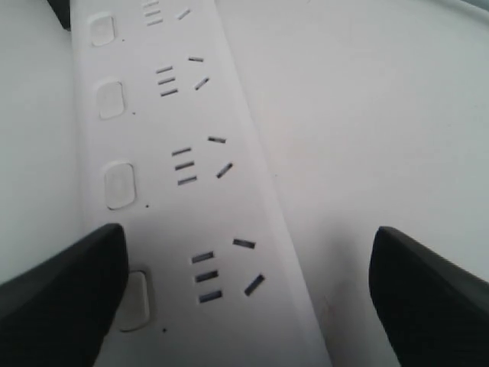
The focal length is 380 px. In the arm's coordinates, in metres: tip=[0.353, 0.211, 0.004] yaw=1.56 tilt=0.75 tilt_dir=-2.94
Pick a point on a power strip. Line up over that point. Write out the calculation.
Power strip: at (173, 166)
Where the gripper would land: (248, 272)
Error right in the image ≈ -0.027 m
Error up in the image ≈ 0.037 m
Image right, in the arm's axes = (cos(yaw), sin(yaw)) = (cos(1.56), sin(1.56)) = (0.011, 1.000)
Image up, in the arm's axes = (-sin(yaw), cos(yaw)) = (-1.000, 0.011)
Move = error right × image right + error up × image up = -0.027 × (0.011, 1.000) + 0.037 × (-1.000, 0.011) = (-0.037, -0.027) m
New position = tip + move = (0.353, 0.211) + (-0.037, -0.027) = (0.316, 0.184) m
Length of the move = √((-0.037)² + (-0.027)²) = 0.046 m
Already lined up (within 0.02 m)? 0.046 ≥ 0.02, so no
